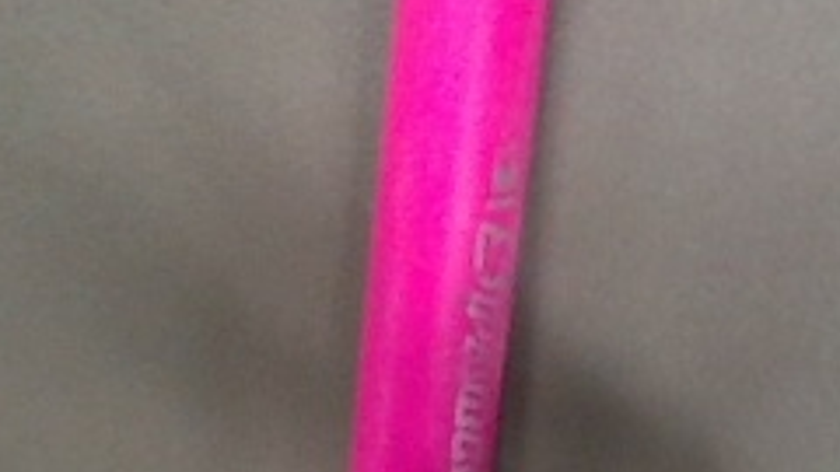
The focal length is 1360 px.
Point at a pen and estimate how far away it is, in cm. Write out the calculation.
Pixel: (449, 316)
Opposite edges: (381, 183), (530, 199)
Apparent size = sqrt((530 - 381)**2 + (199 - 183)**2) = 150 px
Real size ~ 1.5 cm
Depth = focal length * real size / apparent size = 1360 * 1.5 / 150 = 13.6 cm
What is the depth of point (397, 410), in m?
0.138
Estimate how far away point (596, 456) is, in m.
0.155
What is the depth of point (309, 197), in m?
0.149
